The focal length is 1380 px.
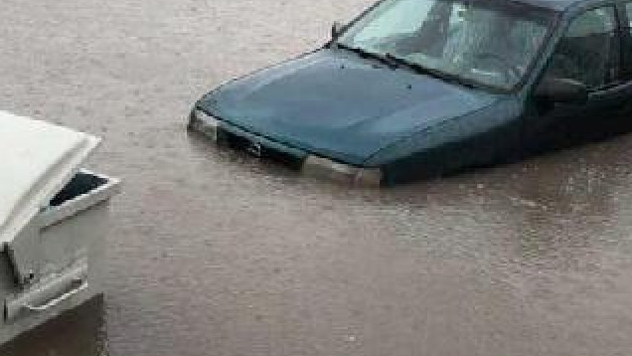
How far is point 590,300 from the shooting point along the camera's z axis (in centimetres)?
809

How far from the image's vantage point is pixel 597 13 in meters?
10.9

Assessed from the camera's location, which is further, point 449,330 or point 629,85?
point 629,85

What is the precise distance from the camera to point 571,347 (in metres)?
7.42

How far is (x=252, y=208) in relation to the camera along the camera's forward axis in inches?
356

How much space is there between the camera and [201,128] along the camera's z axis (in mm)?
10314

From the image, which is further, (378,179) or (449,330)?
(378,179)

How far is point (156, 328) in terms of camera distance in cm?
722

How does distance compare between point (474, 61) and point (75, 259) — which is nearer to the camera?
point (75, 259)

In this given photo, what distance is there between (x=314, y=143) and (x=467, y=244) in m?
1.40

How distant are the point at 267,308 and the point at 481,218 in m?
2.25

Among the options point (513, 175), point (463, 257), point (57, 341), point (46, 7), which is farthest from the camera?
point (46, 7)

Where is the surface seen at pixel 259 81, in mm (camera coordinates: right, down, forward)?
(-424, -731, 10414)

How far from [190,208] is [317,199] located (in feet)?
2.84

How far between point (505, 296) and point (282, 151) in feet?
7.41

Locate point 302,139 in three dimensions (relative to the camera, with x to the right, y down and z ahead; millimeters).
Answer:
(-94, -266, 9619)

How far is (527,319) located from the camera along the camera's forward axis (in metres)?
7.73

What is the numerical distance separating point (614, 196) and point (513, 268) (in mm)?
1924

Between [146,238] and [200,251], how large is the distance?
1.21 feet

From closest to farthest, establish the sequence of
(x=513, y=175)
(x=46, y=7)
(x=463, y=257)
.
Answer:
(x=463, y=257)
(x=513, y=175)
(x=46, y=7)

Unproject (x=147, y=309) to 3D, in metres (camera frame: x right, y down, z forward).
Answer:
(-0.91, 0.71, 7.43)

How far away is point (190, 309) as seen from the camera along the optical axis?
7.45 meters

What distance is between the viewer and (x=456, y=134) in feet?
32.1
